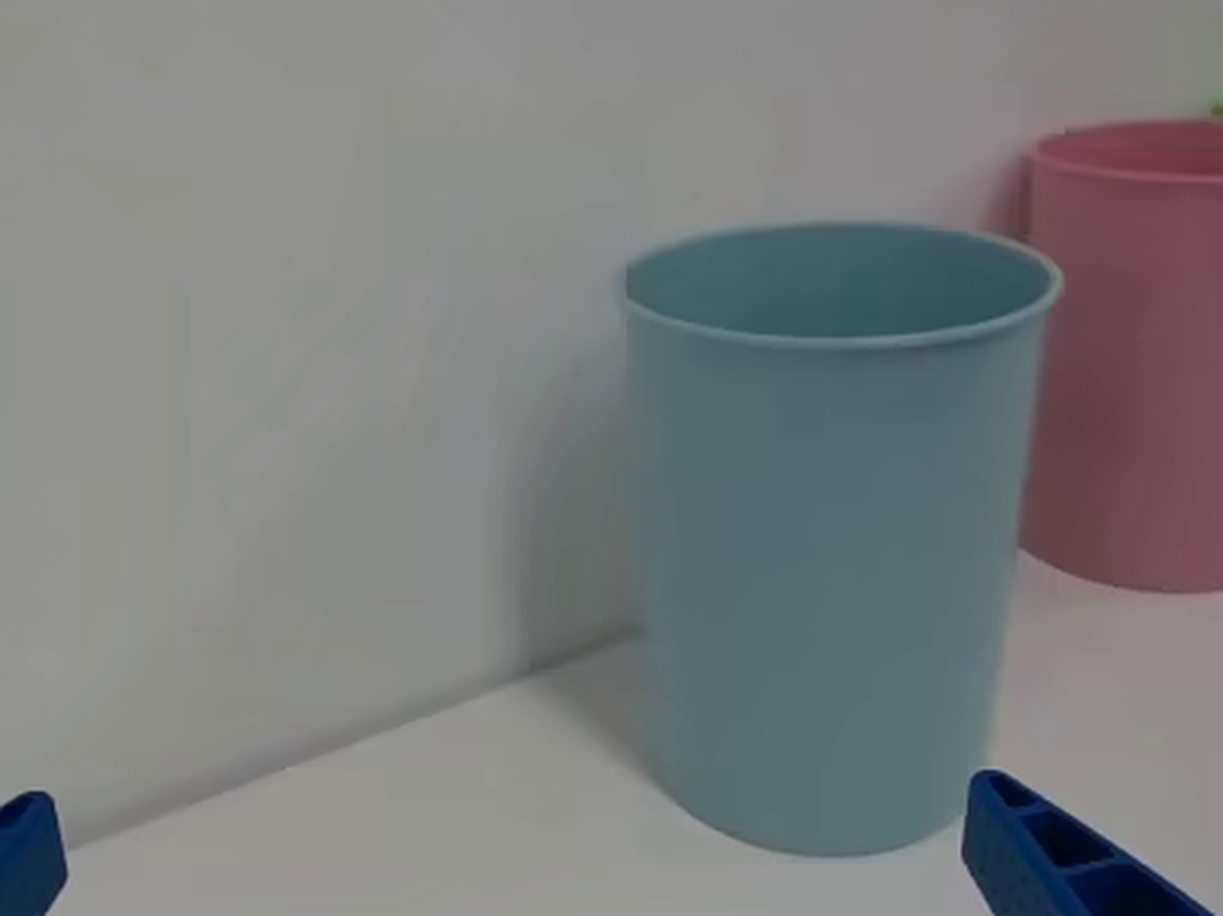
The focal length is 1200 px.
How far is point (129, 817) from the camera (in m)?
0.542
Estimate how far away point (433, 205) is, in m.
0.514
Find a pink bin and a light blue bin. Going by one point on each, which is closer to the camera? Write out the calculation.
Pink bin: pixel (1151, 391), depth ≈ 60.4 cm
Light blue bin: pixel (832, 479), depth ≈ 40.7 cm
Comparison: 40.7 < 60.4
Answer: light blue bin
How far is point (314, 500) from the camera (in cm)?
53.3
